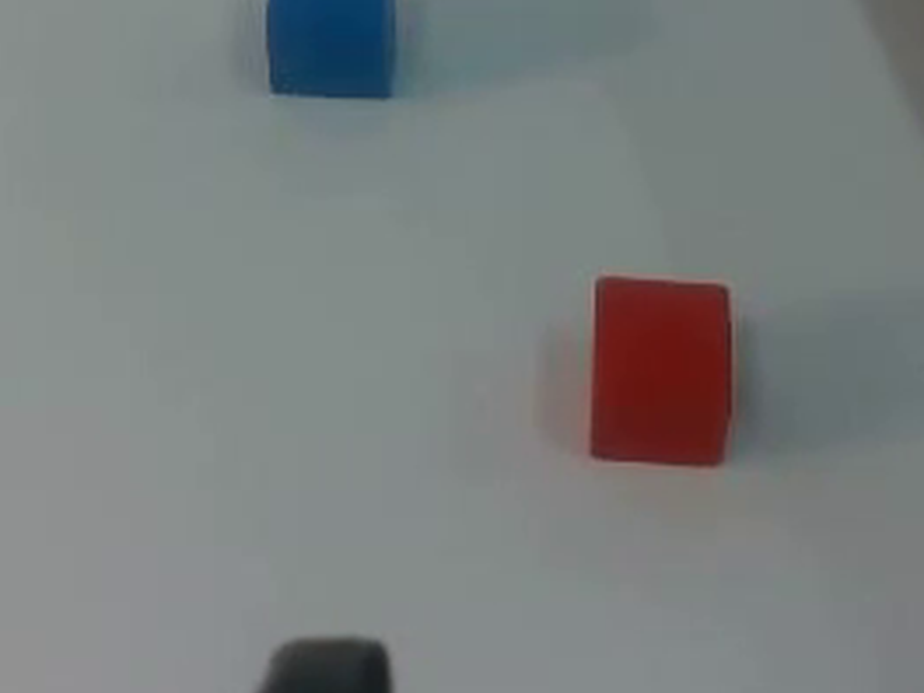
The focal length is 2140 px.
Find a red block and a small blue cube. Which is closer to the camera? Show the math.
Red block: at (659, 330), depth: about 45.5 cm
Small blue cube: at (334, 29), depth: about 52.1 cm
Depths: 45.5 < 52.1
Answer: red block
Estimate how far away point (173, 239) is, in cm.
50.5
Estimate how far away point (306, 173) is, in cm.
51.9
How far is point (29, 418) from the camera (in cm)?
47.2
